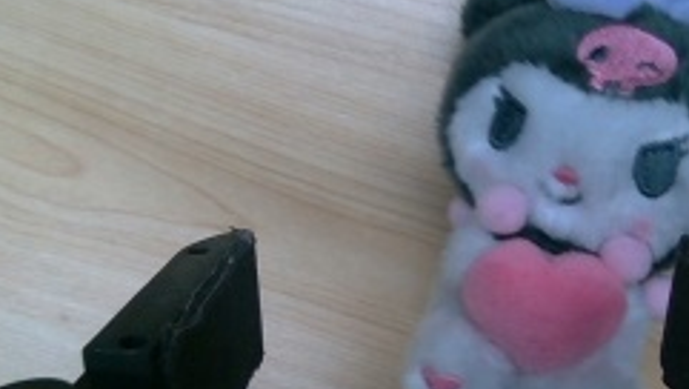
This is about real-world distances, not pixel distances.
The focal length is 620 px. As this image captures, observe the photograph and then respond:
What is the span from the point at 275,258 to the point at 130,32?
7.4 cm

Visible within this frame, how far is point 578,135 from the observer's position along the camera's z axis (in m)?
0.119

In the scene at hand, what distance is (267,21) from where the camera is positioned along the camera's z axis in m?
0.176

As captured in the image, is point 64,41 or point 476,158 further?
point 64,41

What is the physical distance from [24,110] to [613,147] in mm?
154

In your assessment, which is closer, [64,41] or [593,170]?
[593,170]

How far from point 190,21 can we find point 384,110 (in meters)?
0.058

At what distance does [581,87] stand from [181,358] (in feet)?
0.300

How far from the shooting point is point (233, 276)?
0.092 m

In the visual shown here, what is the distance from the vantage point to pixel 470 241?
0.125m

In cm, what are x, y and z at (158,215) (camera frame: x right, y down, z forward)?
(-5.0, 0.6, 17.5)

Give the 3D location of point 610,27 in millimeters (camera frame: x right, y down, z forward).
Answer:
(54, -34, 123)

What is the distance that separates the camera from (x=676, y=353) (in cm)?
9.0

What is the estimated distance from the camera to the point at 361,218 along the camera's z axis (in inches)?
6.64

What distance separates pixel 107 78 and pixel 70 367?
0.261ft

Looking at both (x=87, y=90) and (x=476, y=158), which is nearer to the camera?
(x=476, y=158)

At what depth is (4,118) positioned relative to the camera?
0.183 metres

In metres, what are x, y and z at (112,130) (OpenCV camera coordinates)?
(-0.062, -0.017, 0.179)

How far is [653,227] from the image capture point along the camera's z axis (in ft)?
0.387

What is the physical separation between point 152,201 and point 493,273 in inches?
3.98

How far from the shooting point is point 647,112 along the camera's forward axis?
11.7 cm
